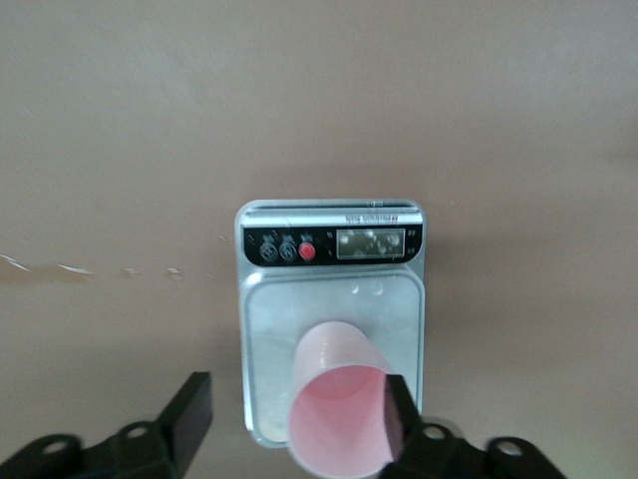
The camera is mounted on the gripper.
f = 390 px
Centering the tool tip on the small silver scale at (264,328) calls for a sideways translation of 3 cm to the left.
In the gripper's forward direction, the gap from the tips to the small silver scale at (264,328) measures 13 cm.
